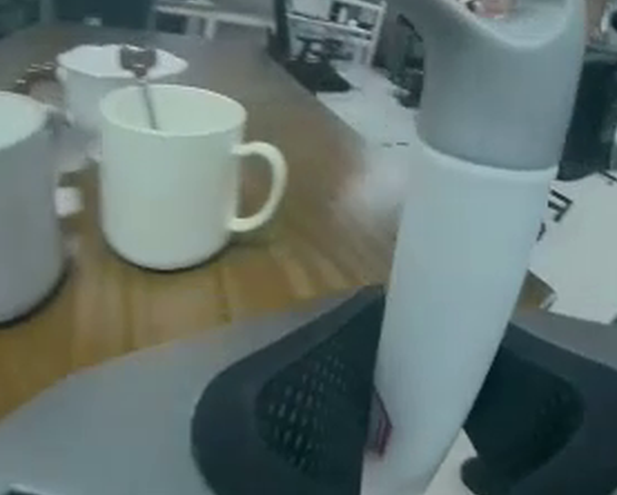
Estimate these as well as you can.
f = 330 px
As for the point at (212, 137) and the point at (199, 244), the farther away is the point at (199, 244).
As for the point at (199, 157) and the point at (609, 204), the farther away is the point at (609, 204).
As for the point at (388, 168) and the point at (315, 190), the farther away is the point at (388, 168).
